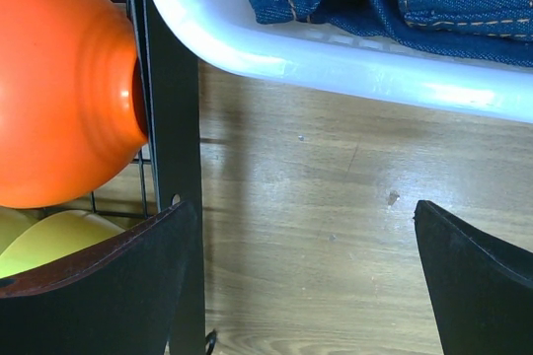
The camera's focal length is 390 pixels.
Tell me if the tool tip is pointed at the dish rack at 168,170 with no more than 3cm of miss. Reply YES or NO. NO.
